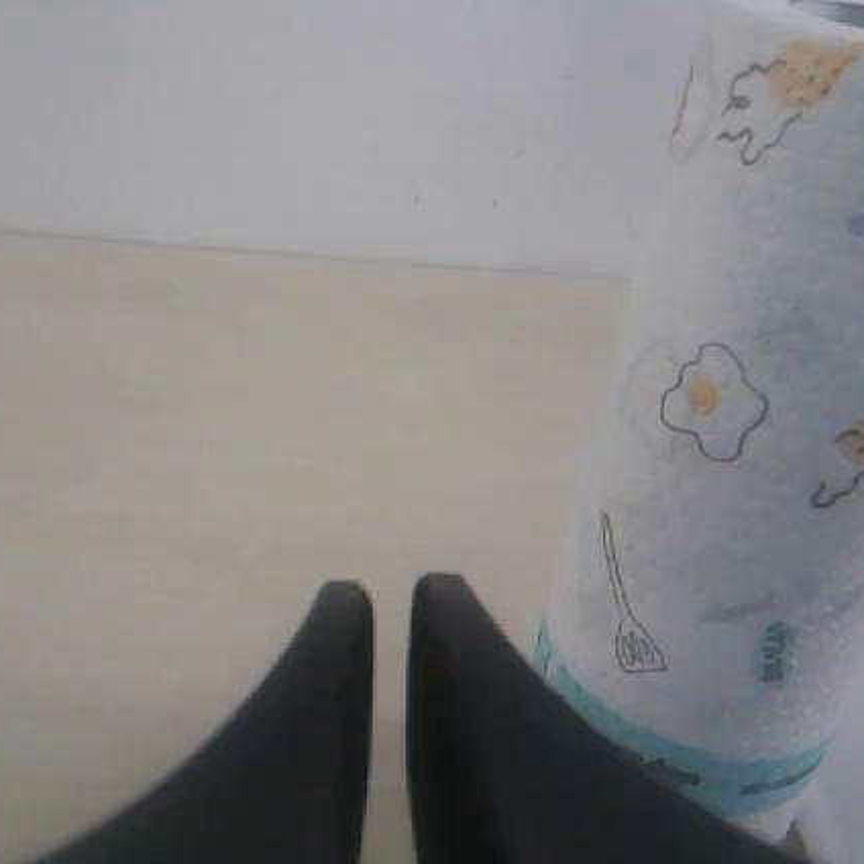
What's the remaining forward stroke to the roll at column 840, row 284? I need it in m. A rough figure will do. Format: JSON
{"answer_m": 0.08}
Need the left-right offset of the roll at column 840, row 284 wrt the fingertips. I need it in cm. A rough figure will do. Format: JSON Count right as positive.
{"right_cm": 8}
